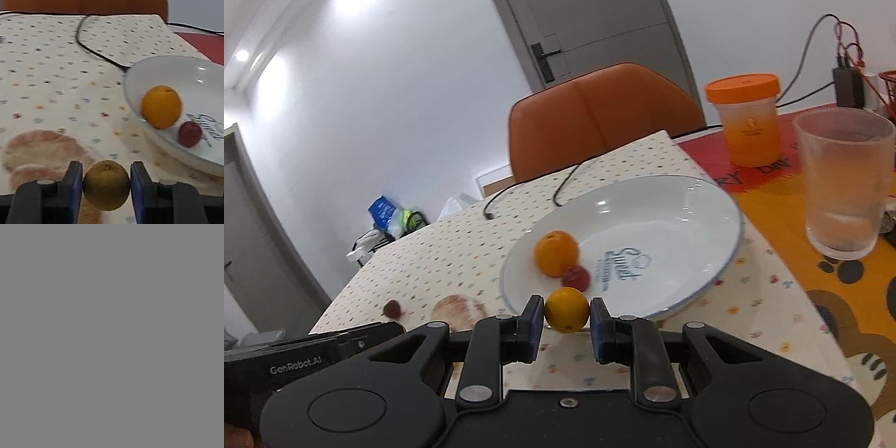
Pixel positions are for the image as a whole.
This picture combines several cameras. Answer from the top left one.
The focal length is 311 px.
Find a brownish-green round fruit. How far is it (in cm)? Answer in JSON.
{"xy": [106, 190], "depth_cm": 12.8}
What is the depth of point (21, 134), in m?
0.239
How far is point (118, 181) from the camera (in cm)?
12.9
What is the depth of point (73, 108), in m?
0.308
